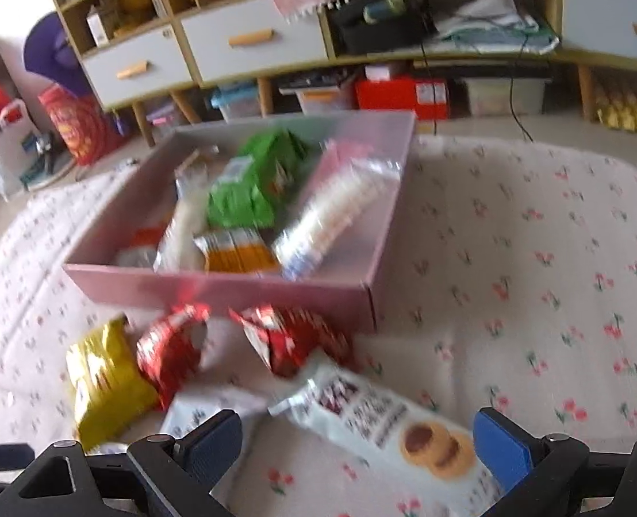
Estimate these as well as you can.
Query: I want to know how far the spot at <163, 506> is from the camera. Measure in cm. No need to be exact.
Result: About 6 centimeters
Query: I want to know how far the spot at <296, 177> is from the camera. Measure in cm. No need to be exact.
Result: About 36 centimeters
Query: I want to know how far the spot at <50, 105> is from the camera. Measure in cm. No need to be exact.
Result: About 127 centimeters
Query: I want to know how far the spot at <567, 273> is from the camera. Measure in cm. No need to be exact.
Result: About 24 centimeters
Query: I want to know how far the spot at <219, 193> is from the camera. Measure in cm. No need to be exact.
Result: About 32 centimeters
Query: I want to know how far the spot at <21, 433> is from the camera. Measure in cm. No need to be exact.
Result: About 25 centimeters
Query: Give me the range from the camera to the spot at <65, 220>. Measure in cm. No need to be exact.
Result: About 46 centimeters
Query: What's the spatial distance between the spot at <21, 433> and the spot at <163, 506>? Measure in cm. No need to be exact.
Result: About 29 centimeters
